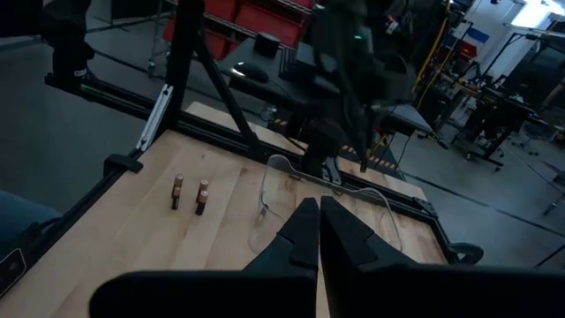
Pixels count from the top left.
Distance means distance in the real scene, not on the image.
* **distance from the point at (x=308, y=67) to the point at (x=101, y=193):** 0.762 m
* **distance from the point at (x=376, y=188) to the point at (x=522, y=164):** 5.977 m
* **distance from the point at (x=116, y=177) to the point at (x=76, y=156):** 1.426 m
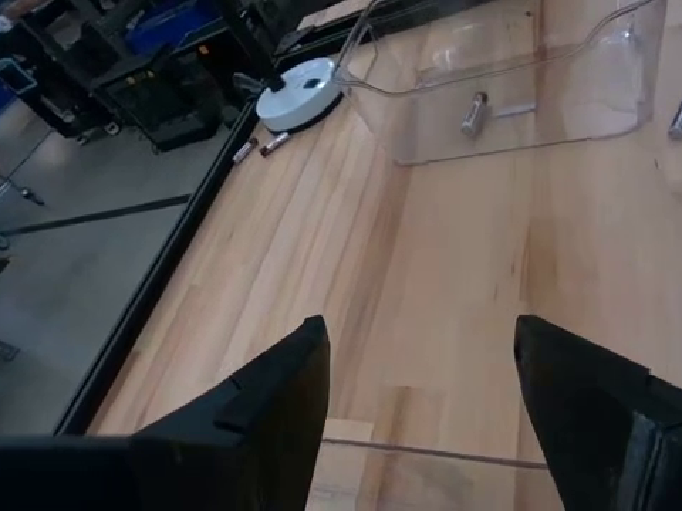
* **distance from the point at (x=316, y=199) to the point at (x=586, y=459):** 0.431 m
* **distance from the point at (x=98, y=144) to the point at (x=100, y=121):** 0.198 m
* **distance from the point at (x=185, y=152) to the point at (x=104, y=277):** 0.958 m
